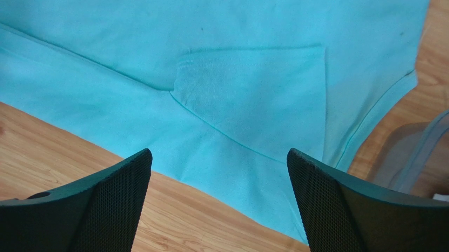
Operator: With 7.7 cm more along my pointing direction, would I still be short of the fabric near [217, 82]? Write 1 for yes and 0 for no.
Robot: 1
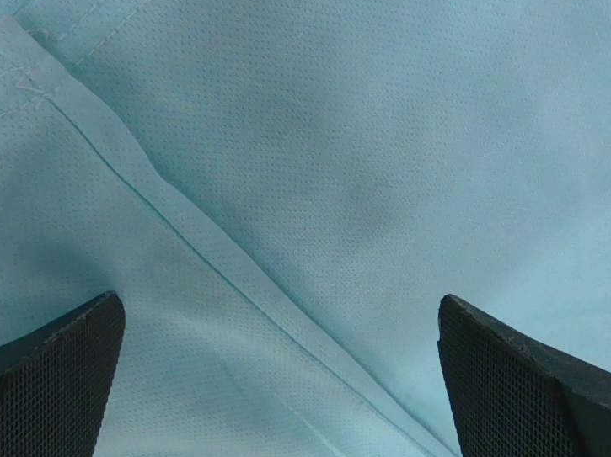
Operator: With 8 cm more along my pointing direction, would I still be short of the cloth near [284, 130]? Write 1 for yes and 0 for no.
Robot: 0
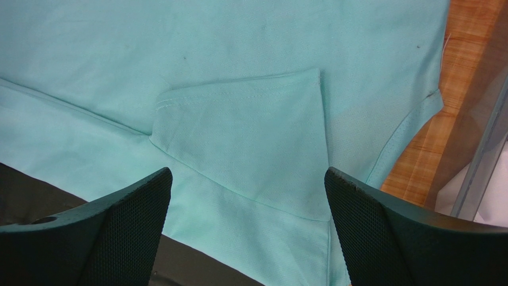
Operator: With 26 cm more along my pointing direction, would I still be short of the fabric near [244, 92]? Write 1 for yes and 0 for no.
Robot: 0
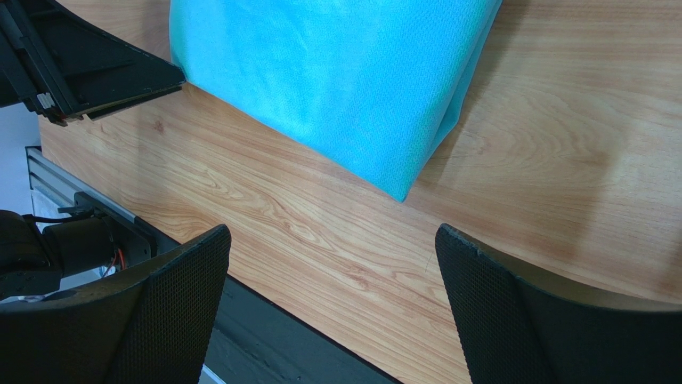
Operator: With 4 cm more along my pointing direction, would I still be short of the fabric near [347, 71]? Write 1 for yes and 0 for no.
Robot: 1
